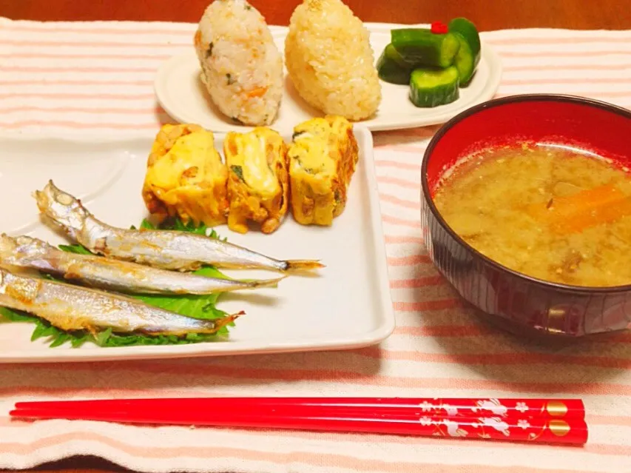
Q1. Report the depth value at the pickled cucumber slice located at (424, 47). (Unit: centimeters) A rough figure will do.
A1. around 51 centimeters

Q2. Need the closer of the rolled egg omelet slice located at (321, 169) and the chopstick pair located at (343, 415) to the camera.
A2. the chopstick pair

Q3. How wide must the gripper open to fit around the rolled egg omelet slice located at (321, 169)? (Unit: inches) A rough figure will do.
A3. around 1 inch

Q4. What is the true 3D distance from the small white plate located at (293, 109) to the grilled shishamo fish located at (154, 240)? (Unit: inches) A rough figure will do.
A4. around 5 inches

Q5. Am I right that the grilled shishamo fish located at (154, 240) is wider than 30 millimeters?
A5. no

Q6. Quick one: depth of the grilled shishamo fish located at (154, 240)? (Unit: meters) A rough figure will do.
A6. around 0.41 meters

